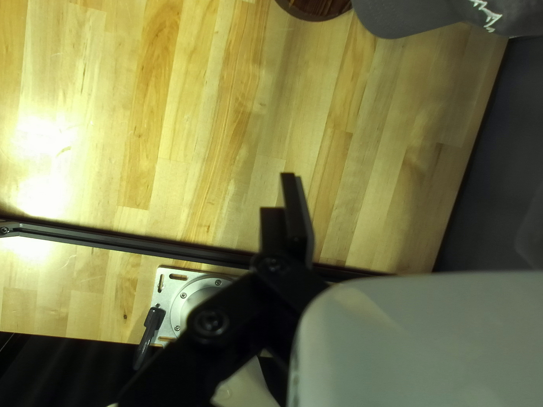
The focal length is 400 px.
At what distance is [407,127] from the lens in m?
0.630

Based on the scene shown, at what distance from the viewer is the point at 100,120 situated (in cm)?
53.2

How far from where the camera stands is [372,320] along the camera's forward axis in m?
0.070

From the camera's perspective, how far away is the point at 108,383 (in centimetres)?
98.1

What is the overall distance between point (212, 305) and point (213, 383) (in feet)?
0.056

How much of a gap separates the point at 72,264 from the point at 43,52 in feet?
0.965

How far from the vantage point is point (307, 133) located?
1.961ft

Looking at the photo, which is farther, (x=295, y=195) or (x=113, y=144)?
(x=113, y=144)

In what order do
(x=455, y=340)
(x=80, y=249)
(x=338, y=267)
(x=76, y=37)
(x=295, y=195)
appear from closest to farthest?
(x=455, y=340), (x=295, y=195), (x=76, y=37), (x=80, y=249), (x=338, y=267)

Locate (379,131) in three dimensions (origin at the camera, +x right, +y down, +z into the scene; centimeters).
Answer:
(16.2, -11.0, 62.2)

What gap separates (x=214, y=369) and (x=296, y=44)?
0.546 meters

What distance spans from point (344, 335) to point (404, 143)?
60.9cm

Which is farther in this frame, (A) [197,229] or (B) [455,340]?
(A) [197,229]

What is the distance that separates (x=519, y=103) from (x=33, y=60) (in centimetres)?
67.5

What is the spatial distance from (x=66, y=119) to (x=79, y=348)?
80.4 centimetres

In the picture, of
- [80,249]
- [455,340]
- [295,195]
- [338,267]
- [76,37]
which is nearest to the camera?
[455,340]

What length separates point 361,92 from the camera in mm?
601

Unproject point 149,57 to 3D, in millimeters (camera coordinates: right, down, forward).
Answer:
(-165, -196, 528)

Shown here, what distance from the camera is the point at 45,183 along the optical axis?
1.753ft

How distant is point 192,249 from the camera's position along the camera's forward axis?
1.927 ft

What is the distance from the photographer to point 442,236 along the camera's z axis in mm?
689

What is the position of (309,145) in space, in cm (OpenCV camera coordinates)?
(5.6, -8.6, 60.3)

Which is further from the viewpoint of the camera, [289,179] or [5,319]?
[5,319]
